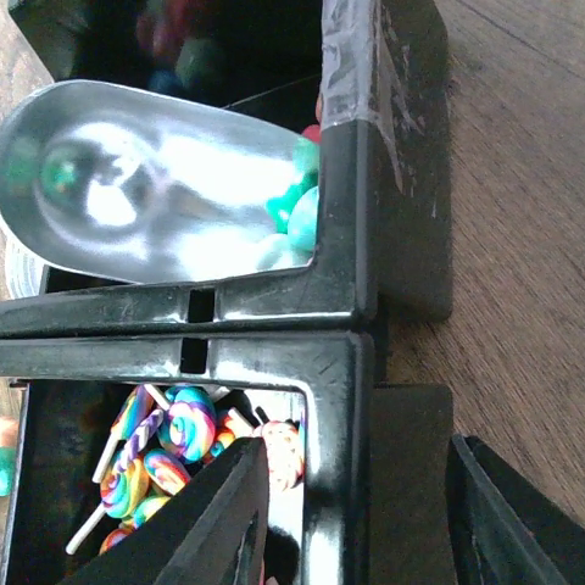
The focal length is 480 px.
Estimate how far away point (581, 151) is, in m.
0.137
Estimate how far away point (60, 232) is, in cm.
14.8
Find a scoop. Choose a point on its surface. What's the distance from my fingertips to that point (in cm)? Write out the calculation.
Where the fingertips would meet: at (356, 464), depth ≈ 9.5 cm
Scoop: at (120, 183), depth ≈ 15.2 cm
Forward = object depth − fingertip depth = 15.2 − 9.5 = 5.7 cm
Right of the fingertips ≈ -7.5 cm
Down from the fingertips ≈ -6.9 cm
Total distance = √(forward² + right² + down²) = √(5.7² + (-7.5)² + (-6.9)²) = 11.7 cm
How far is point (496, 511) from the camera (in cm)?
6.4
